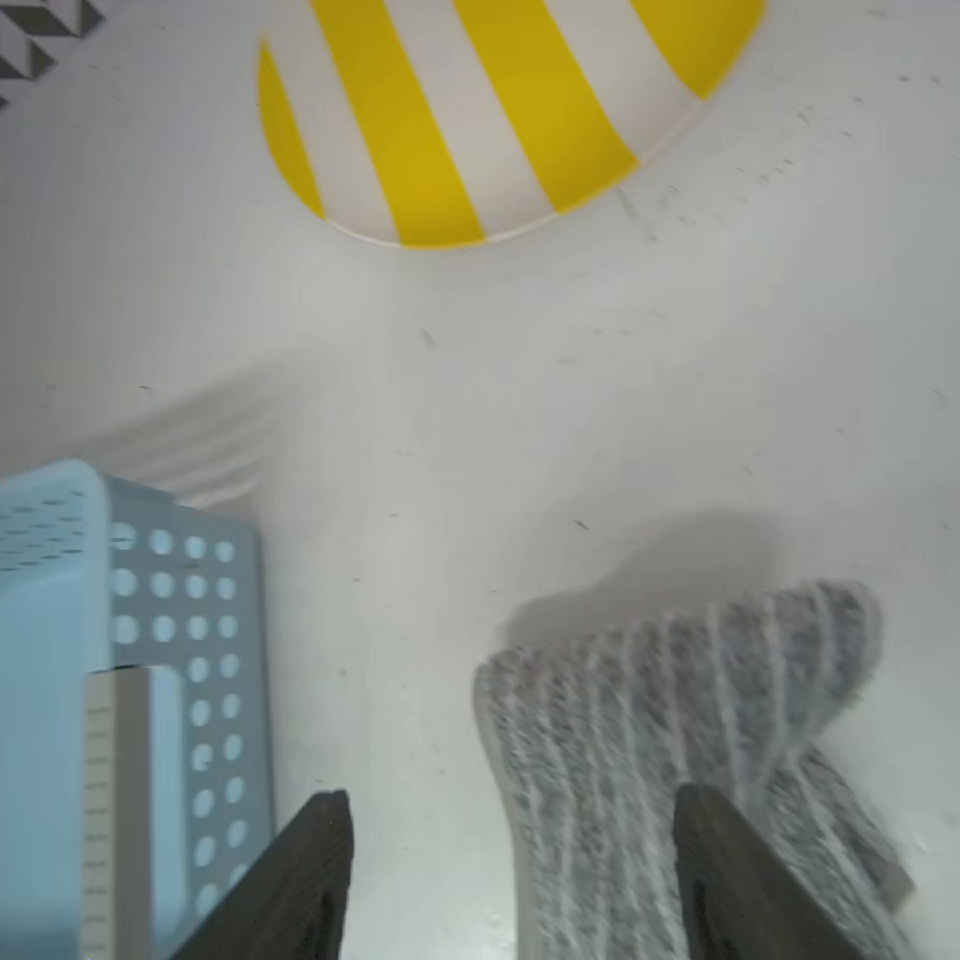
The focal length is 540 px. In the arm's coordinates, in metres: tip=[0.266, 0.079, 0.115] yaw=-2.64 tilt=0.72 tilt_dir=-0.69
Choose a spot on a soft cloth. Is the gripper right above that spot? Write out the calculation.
Soft cloth: at (670, 682)
Where the gripper would land: (538, 715)
Offset right in the picture: about 0.038 m
Offset up in the picture: about 0.012 m
Picture right, in the arm's axes = (cos(yaw), sin(yaw)) = (cos(-2.64), sin(-2.64)) = (-0.877, -0.481)
Picture up, in the arm's axes = (-sin(yaw), cos(yaw)) = (0.481, -0.877)
Move = offset right * picture right + offset up * picture up = 0.038 * (-0.877, -0.481) + 0.012 * (0.481, -0.877) = (-0.028, -0.029) m
New position = tip + move = (0.266, 0.079) + (-0.028, -0.029) = (0.238, 0.050) m
Length of the move = sqrt((-0.028)^2 + (-0.029)^2) = 0.040 m
Lined up (within 0.02 m)? 0.040 >= 0.02, so no
